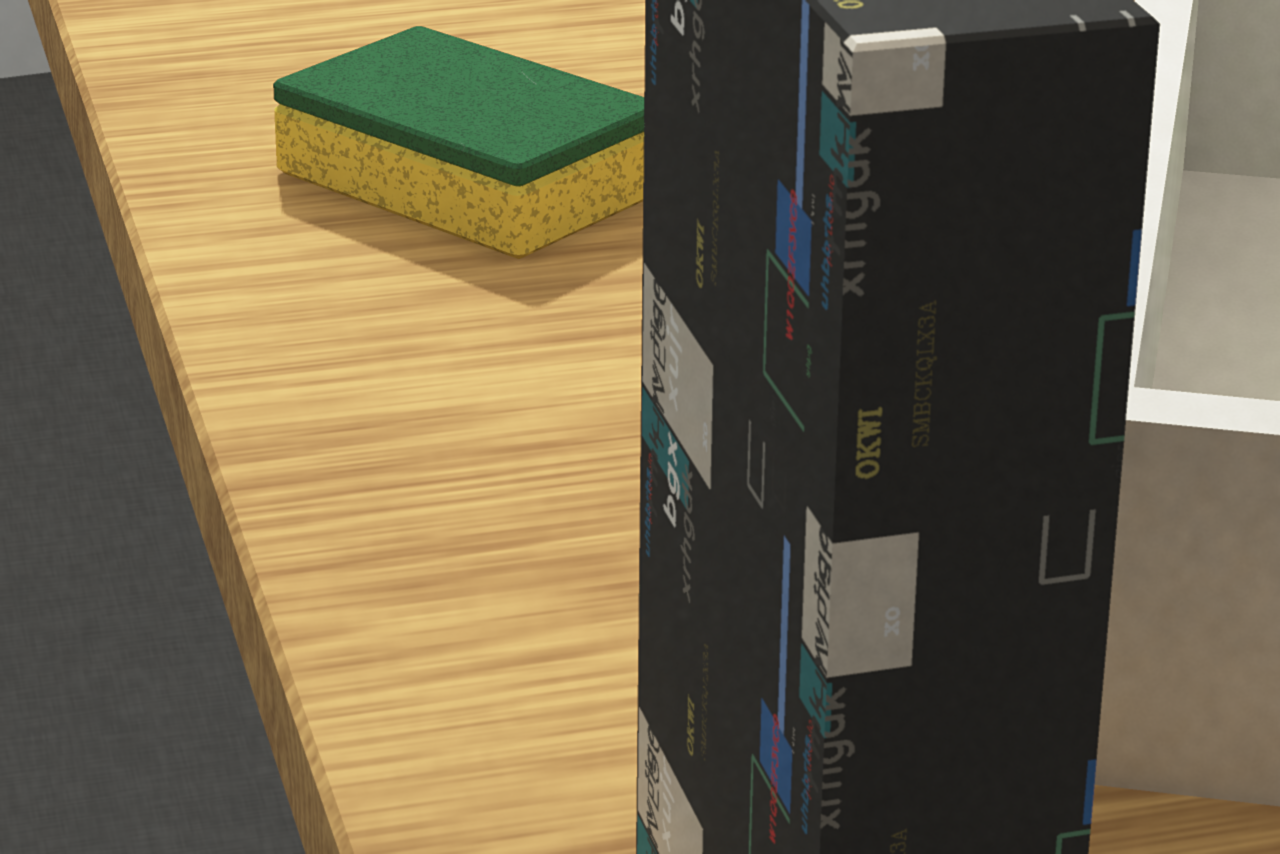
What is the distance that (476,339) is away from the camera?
0.769 metres

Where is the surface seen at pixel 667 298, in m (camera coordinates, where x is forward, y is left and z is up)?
(0.508, -0.004, 0.020)

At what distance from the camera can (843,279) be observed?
422 mm

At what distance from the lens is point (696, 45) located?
1.561 feet

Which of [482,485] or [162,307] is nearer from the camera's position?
[482,485]

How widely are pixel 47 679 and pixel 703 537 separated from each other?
70.61 inches

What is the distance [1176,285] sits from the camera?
2.600 ft

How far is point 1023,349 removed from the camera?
1.425 ft

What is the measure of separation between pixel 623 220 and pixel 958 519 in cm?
39.5

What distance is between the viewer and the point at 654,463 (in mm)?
527

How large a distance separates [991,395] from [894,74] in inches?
1.93

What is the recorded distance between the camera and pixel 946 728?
459 mm

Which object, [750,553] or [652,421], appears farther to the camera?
[652,421]

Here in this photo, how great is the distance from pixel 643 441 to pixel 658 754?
5.4 centimetres

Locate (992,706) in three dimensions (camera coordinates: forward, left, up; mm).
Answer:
(459, -49, -39)

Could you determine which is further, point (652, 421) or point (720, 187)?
point (652, 421)

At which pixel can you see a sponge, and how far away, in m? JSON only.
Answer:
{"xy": [463, 139], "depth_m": 0.810}

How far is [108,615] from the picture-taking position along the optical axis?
2.319 m
